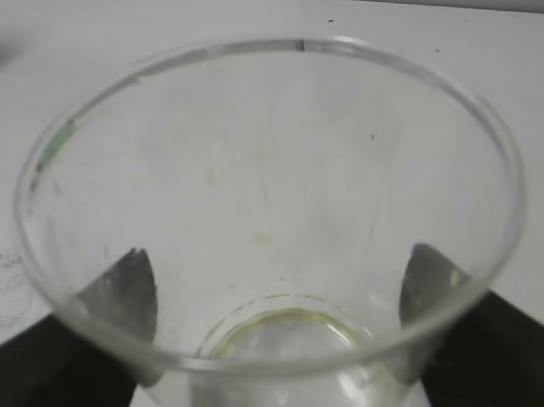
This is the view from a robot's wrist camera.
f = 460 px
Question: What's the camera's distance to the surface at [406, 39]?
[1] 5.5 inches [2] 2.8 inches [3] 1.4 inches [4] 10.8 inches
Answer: 4

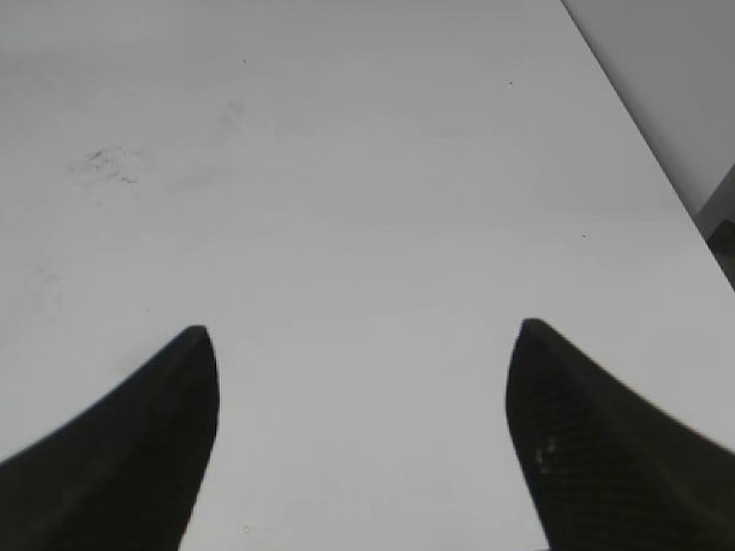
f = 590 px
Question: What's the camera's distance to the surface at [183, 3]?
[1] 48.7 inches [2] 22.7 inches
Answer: 2

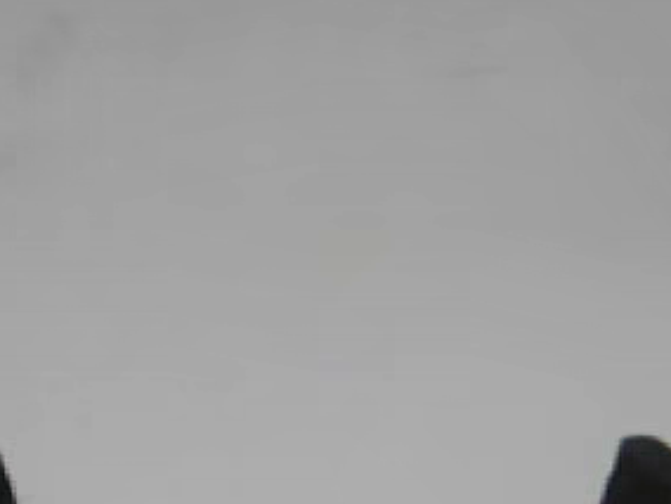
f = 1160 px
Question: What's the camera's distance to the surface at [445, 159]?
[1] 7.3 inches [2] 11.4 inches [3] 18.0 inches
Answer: 3

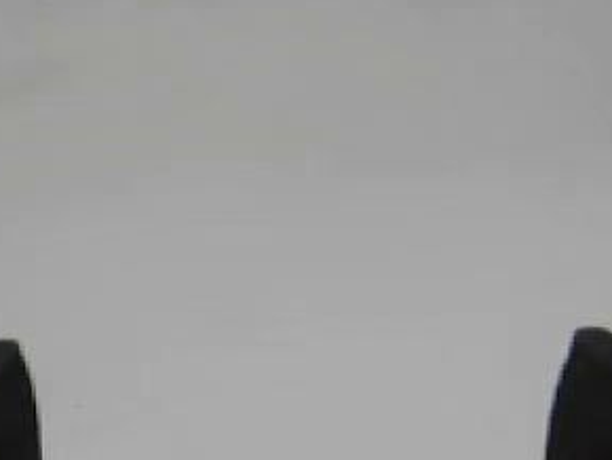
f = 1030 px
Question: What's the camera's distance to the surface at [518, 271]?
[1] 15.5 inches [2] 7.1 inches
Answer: 1

